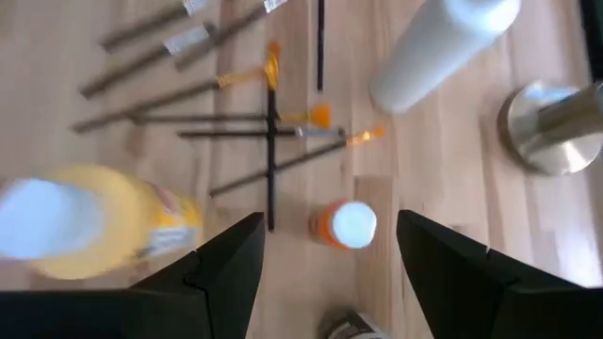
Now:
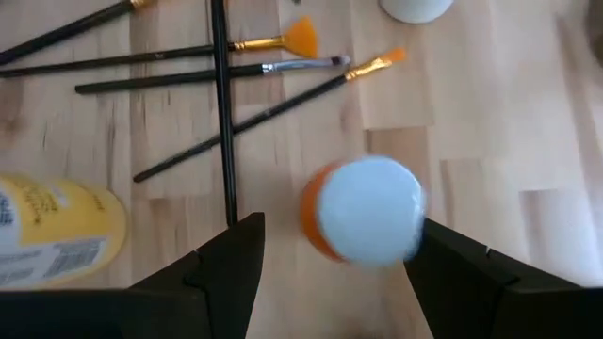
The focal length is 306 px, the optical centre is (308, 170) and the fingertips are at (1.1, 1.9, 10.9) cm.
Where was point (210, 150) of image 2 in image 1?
[258, 180]
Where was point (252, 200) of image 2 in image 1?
[280, 214]
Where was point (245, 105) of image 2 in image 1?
[281, 154]
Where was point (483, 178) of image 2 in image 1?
[425, 212]
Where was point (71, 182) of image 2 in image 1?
[172, 192]
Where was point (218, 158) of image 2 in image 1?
[263, 185]
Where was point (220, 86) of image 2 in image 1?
[269, 141]
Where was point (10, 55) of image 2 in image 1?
[140, 108]
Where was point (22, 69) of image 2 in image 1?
[145, 117]
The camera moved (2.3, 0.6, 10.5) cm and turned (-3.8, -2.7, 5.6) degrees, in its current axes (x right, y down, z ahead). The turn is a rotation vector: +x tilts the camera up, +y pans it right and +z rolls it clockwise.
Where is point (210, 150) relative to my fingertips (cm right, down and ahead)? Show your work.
In image 1: (258, 180)
Lens distortion: small
Corrected for the turn = (258, 180) rotated by (3.8, 2.7, -5.6) degrees = (273, 164)
Disparity in x = 273 − 210 = 63 px
Pixels from centre = 273 − 308 = -35 px
Depth = (focal length × move right − pixels from centre × move ahead) ÷ disparity = (306 × 2.3 − (-35) × 10.5) ÷ 63 = (703.8 − (-367.5)) ÷ 63 = 1071.3 ÷ 63 = 17.0 cm
Right of the camera = (x − centre x) × depth ÷ focal length = (210 − 308) × 17.0 ÷ 306 = -5.4 cm
Down from the camera = (y − centre y) × depth ÷ focal length = (150 − 170) × 17.0 ÷ 306 = -1.1 cm
Offset = (right, down, depth) − fingertips = (-5.4, -1.1, 17.0) − (1.1, 1.9, 10.9) = (-6.5, -3.0, 6.1) cm
Between the fingers? no
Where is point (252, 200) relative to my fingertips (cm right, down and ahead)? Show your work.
In image 1: (280, 214)
Lens distortion: small
Corrected for the turn = (280, 214) rotated by (3.8, 2.7, -5.6) degrees = (298, 195)
Disparity in x = 298 − 252 = 46 px
Pixels from centre = 298 − 308 = -10 px
Depth = (focal length × move right − pixels from centre × move ahead) ÷ disparity = (306 × 2.3 − (-10) × 10.5) ÷ 46 = (703.8 − (-105)) ÷ 46 = 808.8 ÷ 46 = 17.6 cm
Right of the camera = (x − centre x) × depth ÷ focal length = (252 − 308) × 17.6 ÷ 306 = -3.2 cm
Down from the camera = (y − centre y) × depth ÷ focal length = (200 − 170) × 17.6 ÷ 306 = 1.7 cm
Offset = (right, down, depth) − fingertips = (-3.2, 1.7, 17.6) − (1.1, 1.9, 10.9) = (-4.3, -0.2, 6.7) cm
Between the fingers? no
